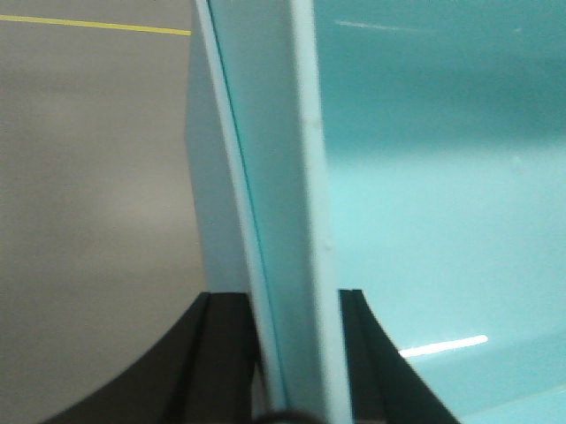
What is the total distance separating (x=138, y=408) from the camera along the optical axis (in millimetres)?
65

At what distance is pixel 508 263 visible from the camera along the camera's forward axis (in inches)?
8.95

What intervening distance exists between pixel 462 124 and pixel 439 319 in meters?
0.102

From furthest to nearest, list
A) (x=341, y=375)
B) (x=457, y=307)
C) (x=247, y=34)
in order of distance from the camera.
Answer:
(x=457, y=307) > (x=247, y=34) > (x=341, y=375)

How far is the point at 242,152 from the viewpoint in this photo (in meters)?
0.114

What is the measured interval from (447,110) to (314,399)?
0.195 metres

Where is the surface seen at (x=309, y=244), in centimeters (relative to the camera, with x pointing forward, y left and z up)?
(7.8, -0.7, -0.9)

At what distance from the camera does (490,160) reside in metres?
0.232

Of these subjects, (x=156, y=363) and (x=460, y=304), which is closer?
(x=156, y=363)

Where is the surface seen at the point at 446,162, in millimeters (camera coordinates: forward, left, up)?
(224, -89, 15)

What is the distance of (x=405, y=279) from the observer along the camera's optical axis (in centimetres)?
21.1

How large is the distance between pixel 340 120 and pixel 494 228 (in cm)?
9.7

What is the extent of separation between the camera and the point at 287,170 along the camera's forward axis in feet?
0.289

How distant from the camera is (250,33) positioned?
10.3 cm

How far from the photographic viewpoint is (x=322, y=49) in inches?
8.84

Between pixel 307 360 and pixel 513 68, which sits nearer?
pixel 307 360

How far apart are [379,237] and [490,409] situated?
111 mm

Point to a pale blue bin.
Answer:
(424,176)
